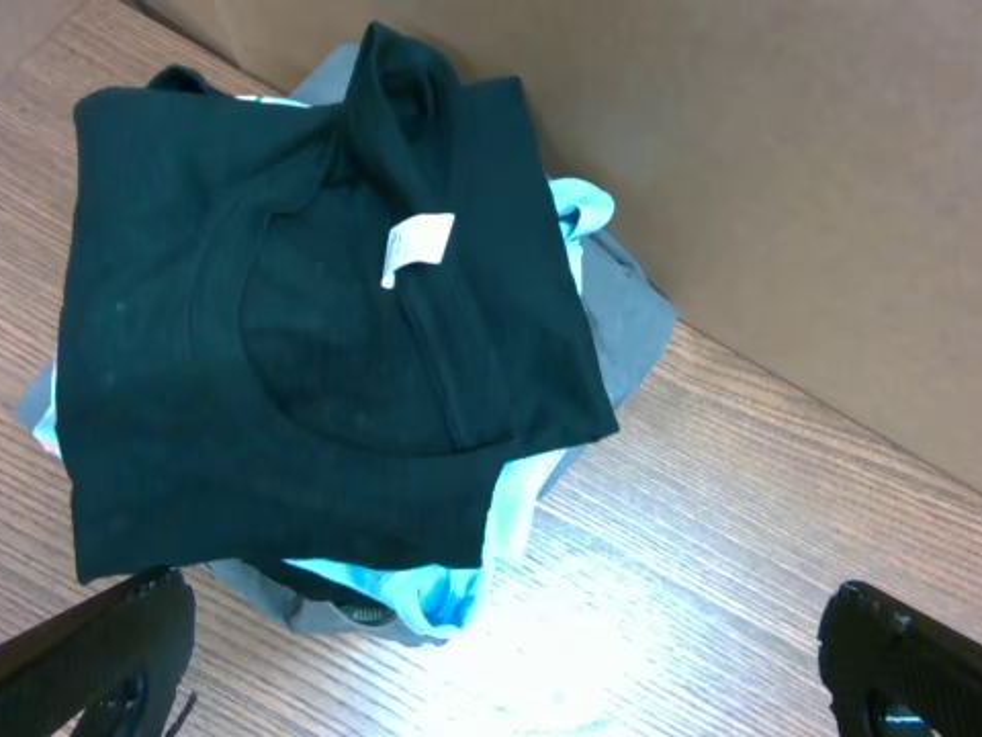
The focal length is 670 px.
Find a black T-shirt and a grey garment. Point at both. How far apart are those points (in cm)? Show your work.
Black T-shirt: at (301, 408), depth ≈ 25.9 cm
Grey garment: at (311, 617), depth ≈ 31.2 cm
Difference in the image plane ≈ 10.2 cm
Depth difference = 31.2 - 25.9 = 5.3 cm
Distance = √(difference in the image plane² + depth difference²) = √(10.2² + 5.3²) = 11.5 cm
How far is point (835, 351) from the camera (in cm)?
41.0
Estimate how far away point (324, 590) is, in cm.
29.4
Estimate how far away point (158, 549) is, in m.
0.254
